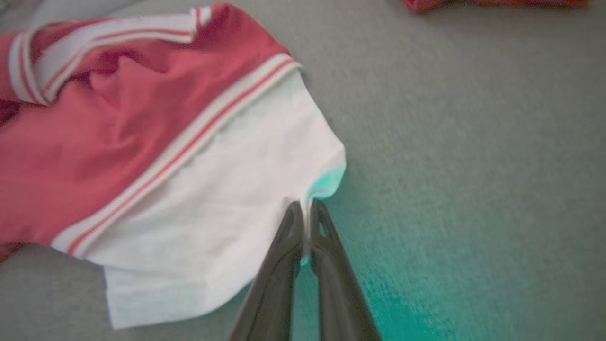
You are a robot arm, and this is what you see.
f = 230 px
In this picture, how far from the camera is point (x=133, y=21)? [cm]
15.3cm
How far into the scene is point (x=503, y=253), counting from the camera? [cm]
9.7cm
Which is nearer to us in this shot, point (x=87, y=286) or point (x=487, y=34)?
point (x=87, y=286)
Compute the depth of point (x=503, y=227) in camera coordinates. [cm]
10.1cm
